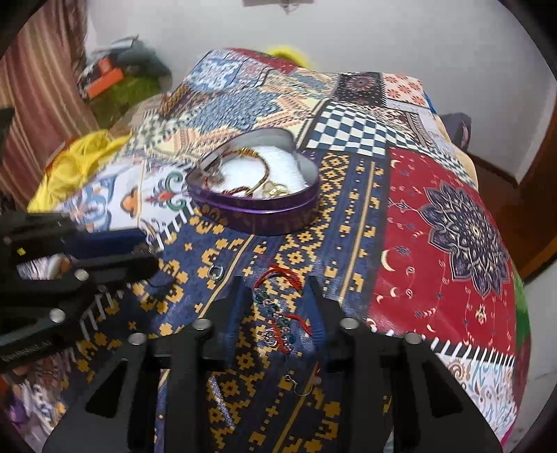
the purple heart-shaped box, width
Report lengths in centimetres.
8.8
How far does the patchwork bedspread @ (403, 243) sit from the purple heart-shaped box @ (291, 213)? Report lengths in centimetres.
8.2
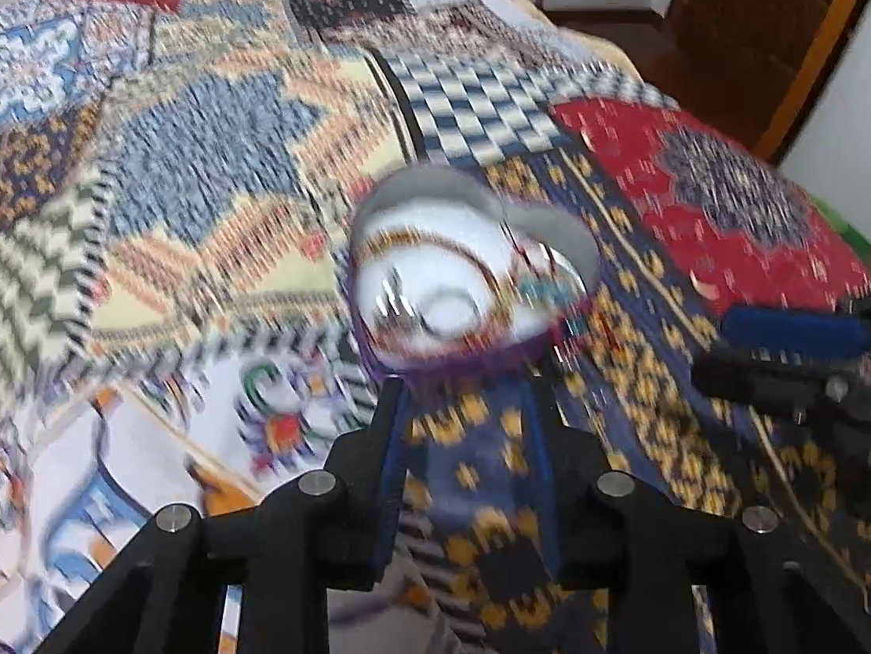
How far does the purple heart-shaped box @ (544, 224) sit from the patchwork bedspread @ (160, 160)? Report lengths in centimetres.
20.2
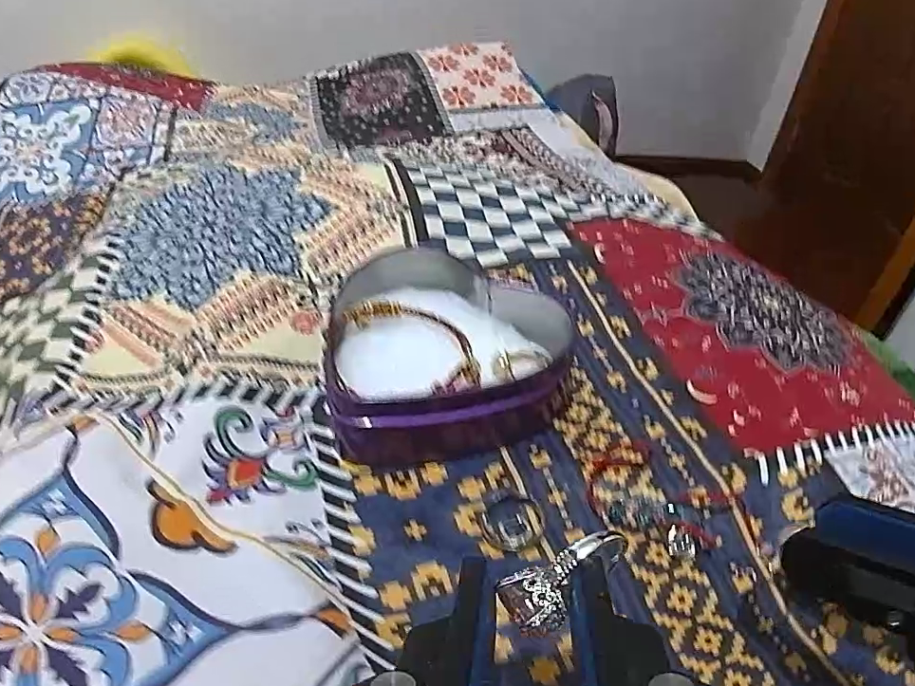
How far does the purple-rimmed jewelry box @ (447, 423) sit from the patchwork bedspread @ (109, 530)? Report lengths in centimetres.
12.0
